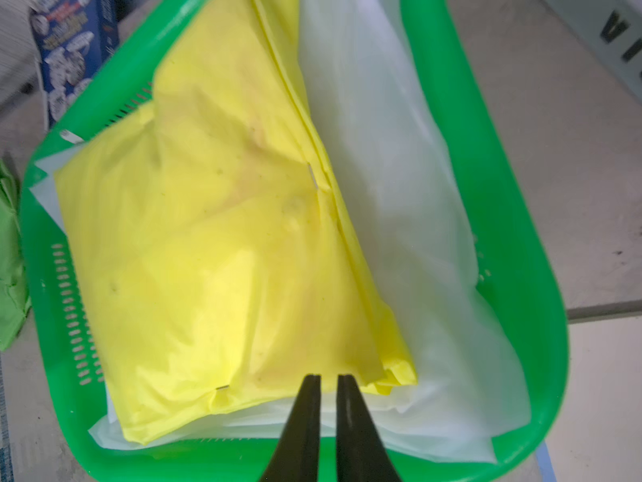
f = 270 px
sideways and up-down fingertip shift to the yellow sheet at (232, 300) ... Left by 0.049 meters, then up by 0.002 meters.
the bright green basket at (518, 286) horizontal offset from tool tip ... Right by 0.070 meters.
forward fingertip travel left to the bright green basket at (518, 286) ... 0.020 meters.
Aim at the bright green basket at (518, 286) image vertical direction ... Up.
forward fingertip travel left to the yellow sheet at (232, 300) ... 0.045 meters.
